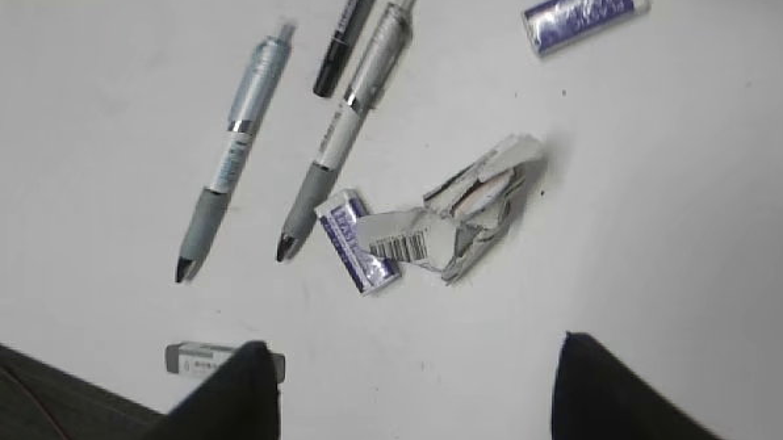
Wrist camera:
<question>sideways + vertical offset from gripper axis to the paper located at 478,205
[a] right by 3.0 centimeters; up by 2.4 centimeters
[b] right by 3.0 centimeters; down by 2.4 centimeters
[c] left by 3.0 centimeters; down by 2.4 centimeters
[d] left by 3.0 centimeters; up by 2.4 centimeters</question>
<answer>b</answer>
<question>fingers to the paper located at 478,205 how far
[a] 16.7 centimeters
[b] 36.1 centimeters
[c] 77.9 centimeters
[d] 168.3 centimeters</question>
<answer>a</answer>
